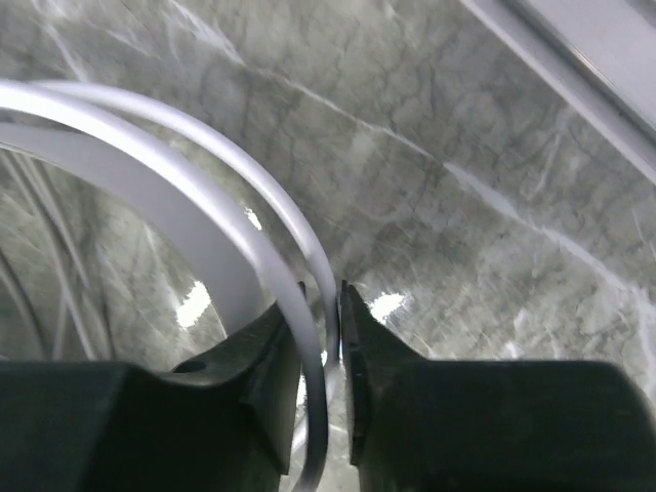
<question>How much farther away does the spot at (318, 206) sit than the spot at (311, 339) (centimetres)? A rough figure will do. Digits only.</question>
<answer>4</answer>
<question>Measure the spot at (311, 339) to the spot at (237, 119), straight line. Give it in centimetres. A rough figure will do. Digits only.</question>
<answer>8</answer>
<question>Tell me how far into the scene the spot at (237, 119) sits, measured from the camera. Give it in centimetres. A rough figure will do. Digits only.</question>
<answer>14</answer>
